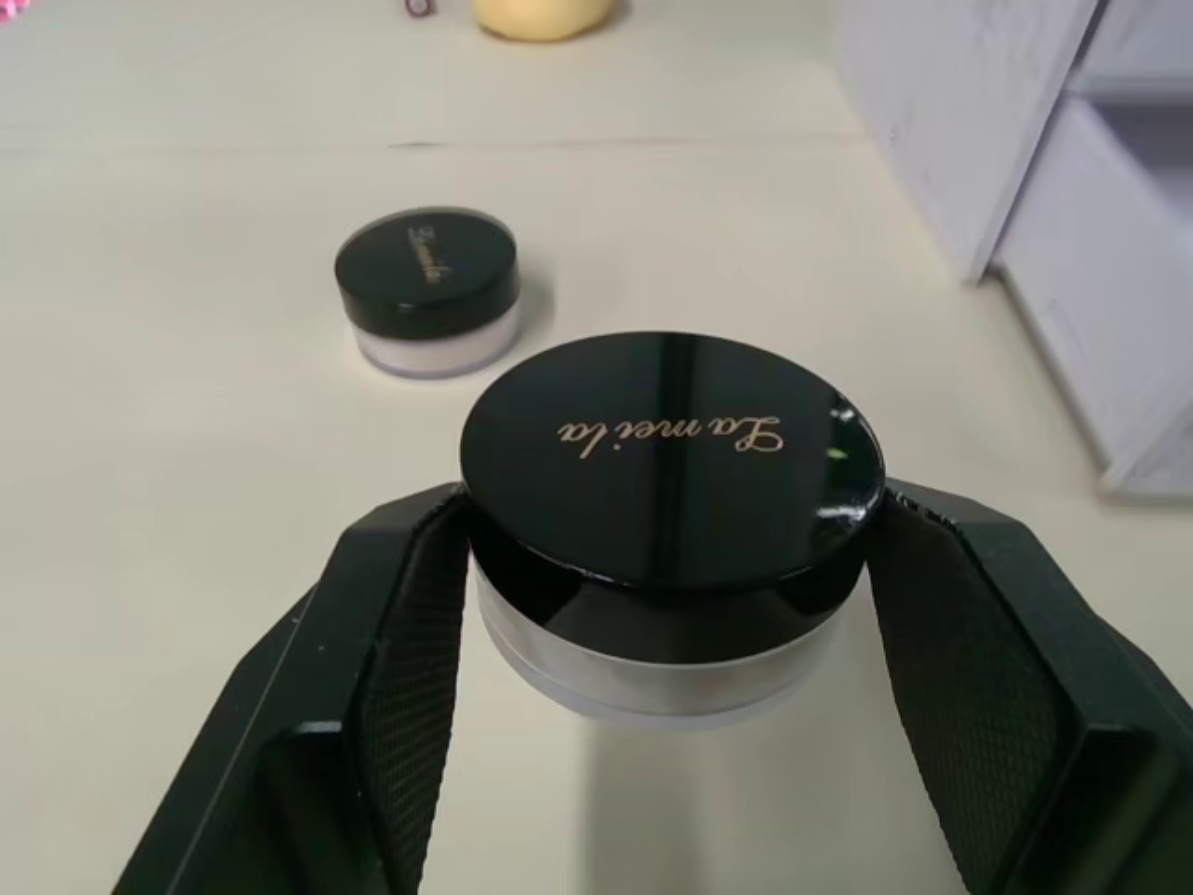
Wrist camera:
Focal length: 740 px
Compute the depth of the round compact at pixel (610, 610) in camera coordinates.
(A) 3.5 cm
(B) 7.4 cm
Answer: B
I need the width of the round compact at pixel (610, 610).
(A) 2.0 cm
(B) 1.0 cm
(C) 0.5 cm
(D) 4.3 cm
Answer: D
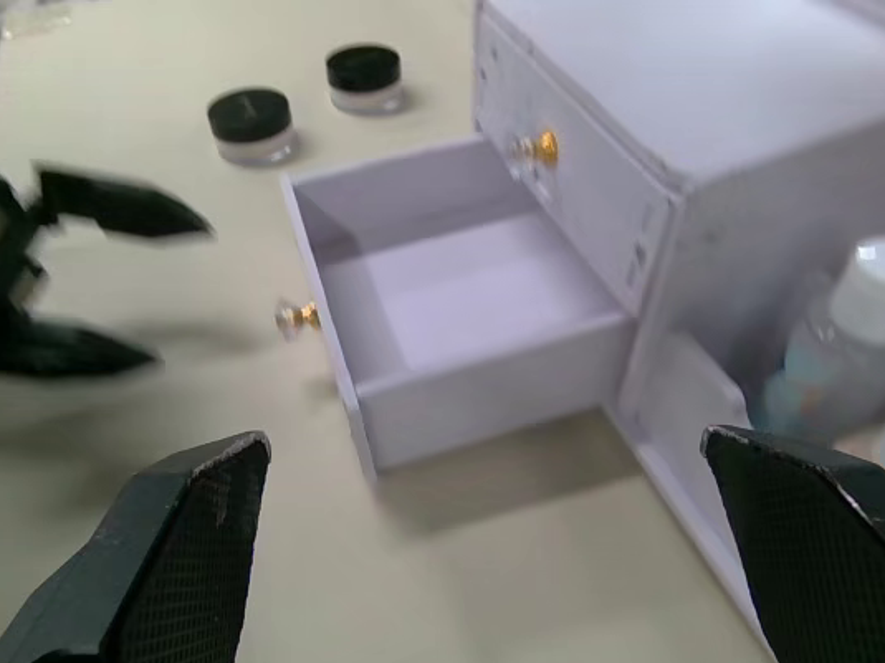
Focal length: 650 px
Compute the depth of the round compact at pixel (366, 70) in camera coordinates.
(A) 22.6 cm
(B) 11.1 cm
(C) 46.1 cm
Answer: C
